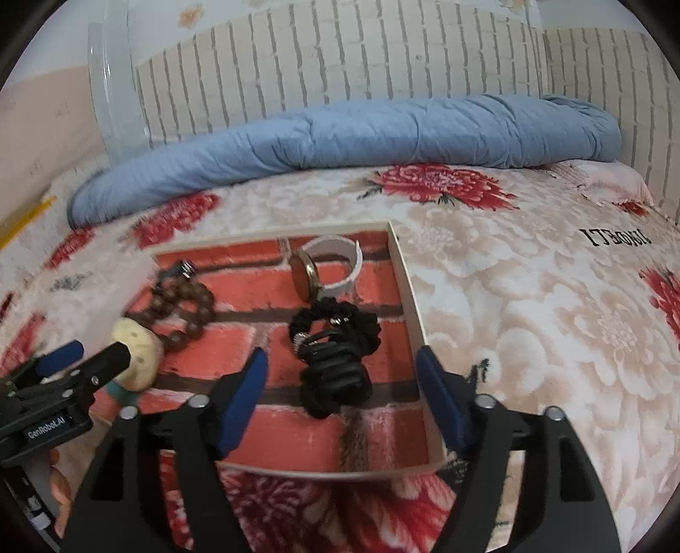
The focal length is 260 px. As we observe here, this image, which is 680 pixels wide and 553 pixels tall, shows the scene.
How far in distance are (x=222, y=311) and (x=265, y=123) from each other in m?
0.551

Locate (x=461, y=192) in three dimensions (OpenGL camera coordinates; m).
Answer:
(0.206, 0.147, -0.398)

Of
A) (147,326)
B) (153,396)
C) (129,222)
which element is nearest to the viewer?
(153,396)

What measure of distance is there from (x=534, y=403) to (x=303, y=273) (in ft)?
0.681

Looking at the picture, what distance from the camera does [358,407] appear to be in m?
0.154

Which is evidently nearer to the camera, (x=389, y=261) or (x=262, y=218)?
(x=389, y=261)

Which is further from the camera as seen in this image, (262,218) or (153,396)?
(262,218)

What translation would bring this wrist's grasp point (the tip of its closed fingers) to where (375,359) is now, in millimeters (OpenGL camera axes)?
(24, -21, -53)

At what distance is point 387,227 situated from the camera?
0.279 metres

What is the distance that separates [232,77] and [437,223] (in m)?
0.983

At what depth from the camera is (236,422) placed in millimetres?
73

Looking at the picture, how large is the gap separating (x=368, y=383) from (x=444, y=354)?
0.077 m

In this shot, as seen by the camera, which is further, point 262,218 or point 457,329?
point 262,218

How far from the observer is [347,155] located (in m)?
0.543

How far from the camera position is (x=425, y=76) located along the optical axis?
0.739m

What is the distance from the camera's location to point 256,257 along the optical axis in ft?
0.982

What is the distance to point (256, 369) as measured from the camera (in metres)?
0.098

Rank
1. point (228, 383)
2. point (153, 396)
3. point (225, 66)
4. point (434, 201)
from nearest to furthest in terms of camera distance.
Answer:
1. point (228, 383)
2. point (153, 396)
3. point (434, 201)
4. point (225, 66)

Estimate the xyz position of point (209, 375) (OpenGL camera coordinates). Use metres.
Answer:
(-0.104, -0.076, -0.179)

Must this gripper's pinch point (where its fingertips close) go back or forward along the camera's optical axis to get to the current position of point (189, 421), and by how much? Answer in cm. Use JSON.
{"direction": "back", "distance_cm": 6.9}

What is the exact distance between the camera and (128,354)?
126 mm

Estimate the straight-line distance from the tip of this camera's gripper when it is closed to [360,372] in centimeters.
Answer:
1.6

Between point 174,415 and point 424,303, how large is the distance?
8.14 inches

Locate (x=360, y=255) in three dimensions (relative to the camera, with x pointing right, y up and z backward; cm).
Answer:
(1.8, 2.3, -25.0)

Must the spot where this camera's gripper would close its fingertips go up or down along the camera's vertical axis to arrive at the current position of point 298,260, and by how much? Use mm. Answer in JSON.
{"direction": "up", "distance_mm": 53}

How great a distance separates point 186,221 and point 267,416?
45.4 centimetres

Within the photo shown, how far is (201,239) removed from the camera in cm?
29.5
